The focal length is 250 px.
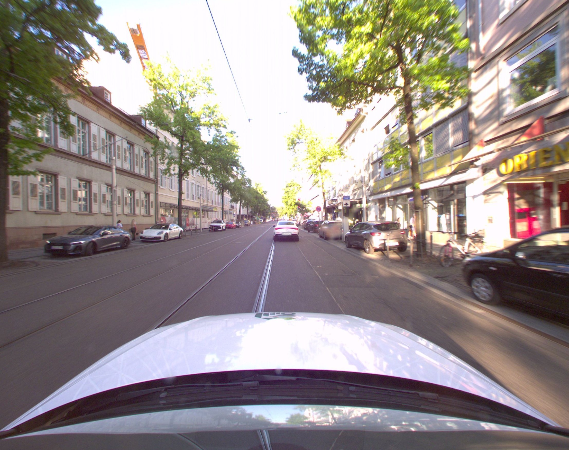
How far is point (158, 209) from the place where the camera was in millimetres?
28783

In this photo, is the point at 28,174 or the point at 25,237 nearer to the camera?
the point at 28,174

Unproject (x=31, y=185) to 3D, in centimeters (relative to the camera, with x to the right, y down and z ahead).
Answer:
(-1468, -227, 1365)

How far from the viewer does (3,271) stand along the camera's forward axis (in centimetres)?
807

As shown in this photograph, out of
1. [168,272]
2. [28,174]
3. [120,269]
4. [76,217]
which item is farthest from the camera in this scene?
[76,217]

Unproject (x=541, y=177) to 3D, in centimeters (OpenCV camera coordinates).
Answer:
(994, -185, 1017)

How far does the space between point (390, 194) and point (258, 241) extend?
413 inches

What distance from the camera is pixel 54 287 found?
591 centimetres

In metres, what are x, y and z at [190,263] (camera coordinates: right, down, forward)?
(-3.48, 1.39, 9.07)

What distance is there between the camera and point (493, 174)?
10.5 meters

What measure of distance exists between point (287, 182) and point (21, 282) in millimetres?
74876

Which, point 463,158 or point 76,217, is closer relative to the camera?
point 463,158

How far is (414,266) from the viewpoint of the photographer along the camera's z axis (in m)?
7.97

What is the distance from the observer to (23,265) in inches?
352

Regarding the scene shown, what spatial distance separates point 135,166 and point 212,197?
29.4 m

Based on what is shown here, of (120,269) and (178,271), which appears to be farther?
(120,269)

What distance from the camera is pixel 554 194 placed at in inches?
352

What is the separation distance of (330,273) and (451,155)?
10.2 metres

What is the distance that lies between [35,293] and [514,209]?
51.0 feet

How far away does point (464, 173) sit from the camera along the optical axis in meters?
11.6

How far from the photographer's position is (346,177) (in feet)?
105

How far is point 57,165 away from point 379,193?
23.3 metres

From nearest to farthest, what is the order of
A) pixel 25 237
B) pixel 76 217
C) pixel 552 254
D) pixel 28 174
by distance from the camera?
pixel 552 254, pixel 28 174, pixel 25 237, pixel 76 217
